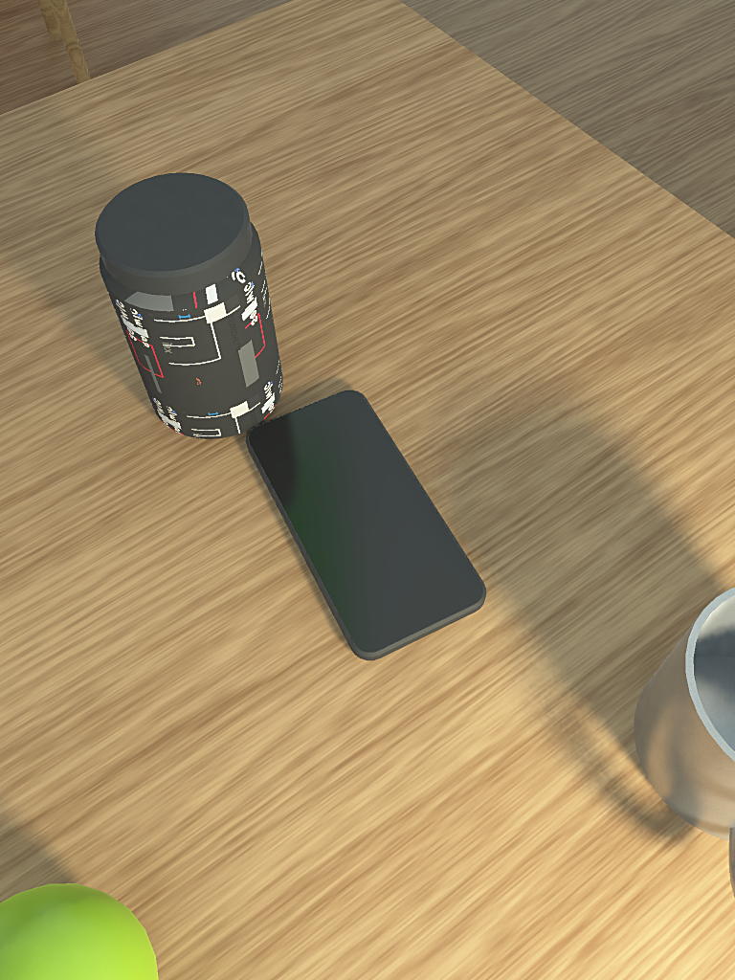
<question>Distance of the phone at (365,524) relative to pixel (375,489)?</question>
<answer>0.023 m</answer>
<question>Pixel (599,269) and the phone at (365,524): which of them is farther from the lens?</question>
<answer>pixel (599,269)</answer>
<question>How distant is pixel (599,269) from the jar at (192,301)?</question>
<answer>0.291 m</answer>
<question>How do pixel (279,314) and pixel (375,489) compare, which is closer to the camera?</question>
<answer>pixel (375,489)</answer>
